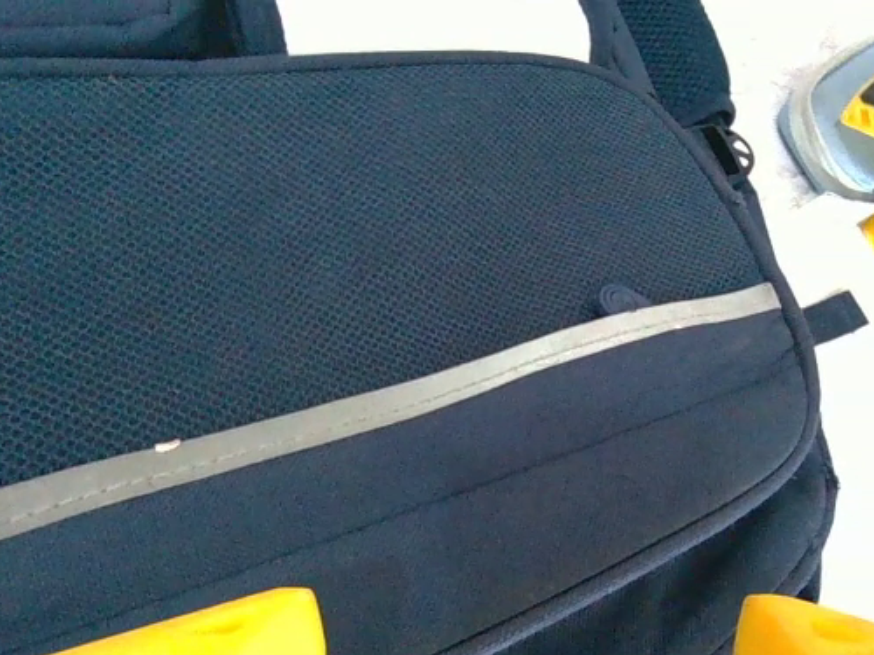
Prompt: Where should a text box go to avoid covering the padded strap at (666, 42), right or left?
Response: Left.

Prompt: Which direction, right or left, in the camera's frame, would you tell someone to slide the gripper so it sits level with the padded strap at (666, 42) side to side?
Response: Right.

